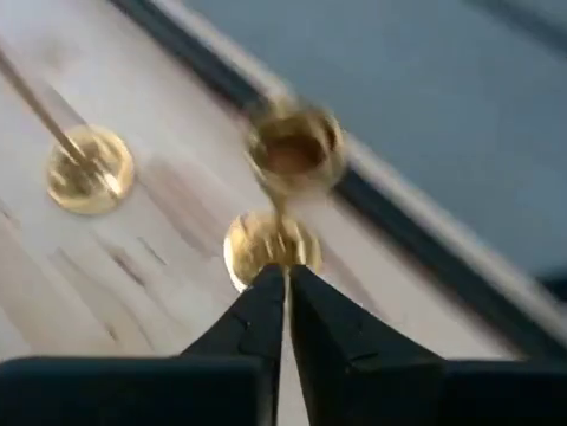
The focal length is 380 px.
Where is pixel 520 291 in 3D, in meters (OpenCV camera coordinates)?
(0.162, 0.054, 0.276)

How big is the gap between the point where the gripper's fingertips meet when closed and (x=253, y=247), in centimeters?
16.6

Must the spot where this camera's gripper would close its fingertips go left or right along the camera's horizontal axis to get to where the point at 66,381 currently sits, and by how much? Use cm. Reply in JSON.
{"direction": "left", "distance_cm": 2.0}

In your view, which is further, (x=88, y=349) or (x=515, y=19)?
(x=515, y=19)

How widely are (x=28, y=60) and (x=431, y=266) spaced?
1.235ft

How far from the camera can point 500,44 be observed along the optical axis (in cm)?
108.3

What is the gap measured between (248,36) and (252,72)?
2.678 feet

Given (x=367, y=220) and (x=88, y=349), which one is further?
(x=367, y=220)

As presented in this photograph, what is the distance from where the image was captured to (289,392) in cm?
24.6

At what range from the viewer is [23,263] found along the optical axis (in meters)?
0.260

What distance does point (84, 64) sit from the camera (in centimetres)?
32.4

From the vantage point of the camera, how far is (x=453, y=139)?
0.975 meters

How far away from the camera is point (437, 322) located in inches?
10.57

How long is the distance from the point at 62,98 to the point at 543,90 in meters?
1.146

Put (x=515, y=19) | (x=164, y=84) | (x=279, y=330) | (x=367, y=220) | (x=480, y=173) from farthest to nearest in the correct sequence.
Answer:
(x=515, y=19) → (x=480, y=173) → (x=164, y=84) → (x=367, y=220) → (x=279, y=330)

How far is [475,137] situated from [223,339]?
105.7 cm

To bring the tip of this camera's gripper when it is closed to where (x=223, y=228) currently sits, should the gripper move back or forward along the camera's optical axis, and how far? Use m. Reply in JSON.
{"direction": "forward", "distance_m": 0.171}

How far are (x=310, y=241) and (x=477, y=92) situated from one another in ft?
3.105

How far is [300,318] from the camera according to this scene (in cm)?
8.7

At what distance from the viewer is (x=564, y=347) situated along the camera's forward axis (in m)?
0.260

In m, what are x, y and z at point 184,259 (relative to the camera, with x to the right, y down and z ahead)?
(-0.071, 0.034, 0.270)

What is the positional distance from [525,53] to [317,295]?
4.123 ft

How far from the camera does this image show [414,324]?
26.7 cm

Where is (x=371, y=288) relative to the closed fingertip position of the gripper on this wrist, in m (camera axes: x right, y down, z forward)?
(0.060, 0.033, 0.164)

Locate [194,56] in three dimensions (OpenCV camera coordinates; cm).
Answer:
(-7.6, -13.2, 31.7)

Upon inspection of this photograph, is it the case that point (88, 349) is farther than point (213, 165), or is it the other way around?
point (213, 165)

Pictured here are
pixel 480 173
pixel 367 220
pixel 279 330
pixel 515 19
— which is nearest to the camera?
pixel 279 330
